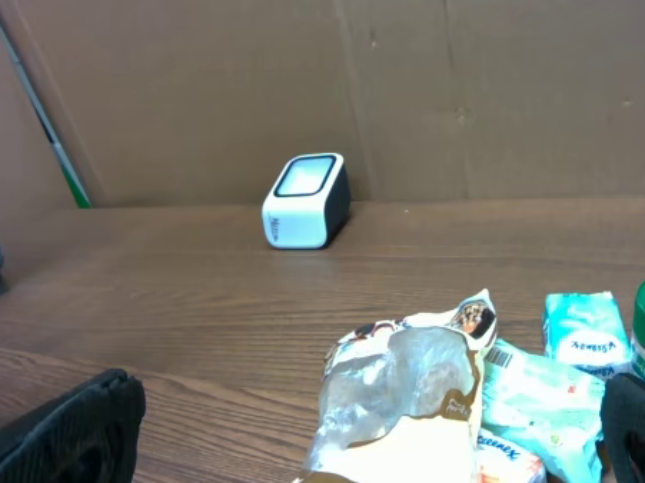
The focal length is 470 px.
Question: If a sensor reports each object's distance from the lens in meters, which reading would be higher, the scanner or the teal packet at pixel <542, 397>?
Answer: The scanner.

Question: If a curtain were drawn across the photo starting from the right edge, would the teal packet at pixel <542, 397> be hidden before the centre is?
Answer: Yes.

Question: If the camera moved only as far as the scanner is away, would it still fall short of the teal packet at pixel <542, 397>?
Answer: No.

Question: If a robot used the scanner's position as its estimate of where the teal packet at pixel <542, 397> is, which way would that estimate be off in the image, right or left?
Answer: Left.

